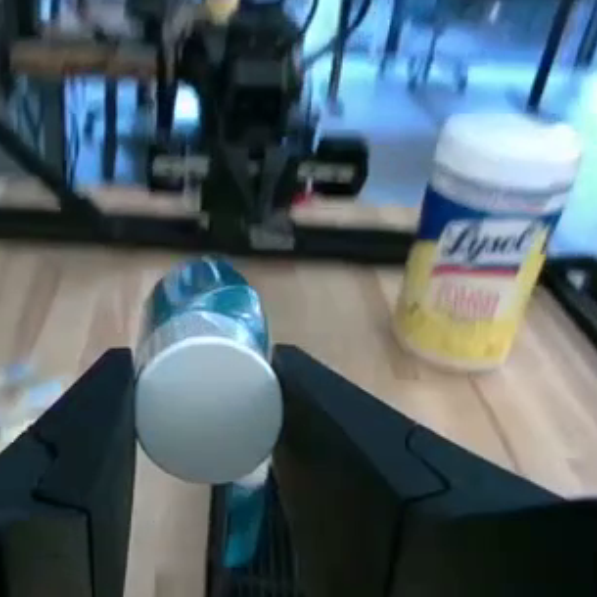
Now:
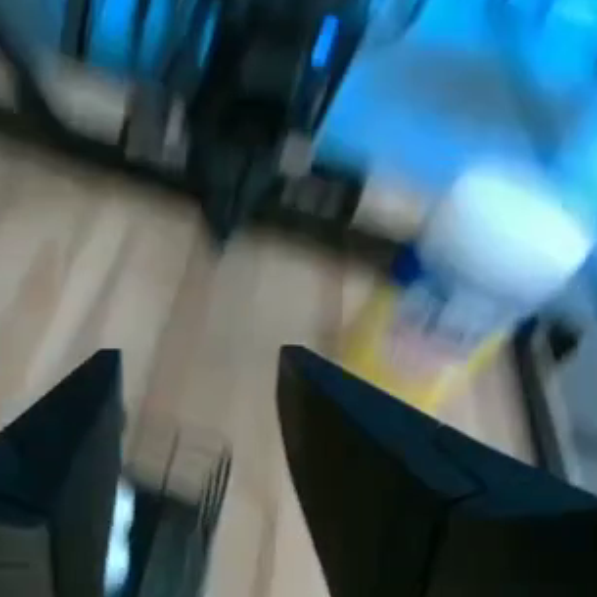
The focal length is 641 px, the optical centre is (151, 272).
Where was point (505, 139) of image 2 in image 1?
hidden
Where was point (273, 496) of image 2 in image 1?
hidden
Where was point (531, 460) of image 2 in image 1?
out of view
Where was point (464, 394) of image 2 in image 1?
[524, 340]
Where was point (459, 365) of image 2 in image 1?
[508, 287]
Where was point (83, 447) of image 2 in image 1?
on the gripper
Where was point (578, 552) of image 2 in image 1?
on the gripper
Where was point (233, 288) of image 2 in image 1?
[280, 304]
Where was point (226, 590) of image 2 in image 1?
hidden
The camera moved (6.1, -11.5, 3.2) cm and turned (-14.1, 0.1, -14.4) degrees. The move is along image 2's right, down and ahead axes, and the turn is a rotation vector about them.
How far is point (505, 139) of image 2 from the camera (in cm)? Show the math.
Match in image 1: hidden, so can't triangulate
Depth by eye ≈ 276.3 cm
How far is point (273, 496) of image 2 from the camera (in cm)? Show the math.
Match in image 1: hidden, so can't triangulate
Depth by eye ≈ 49.3 cm
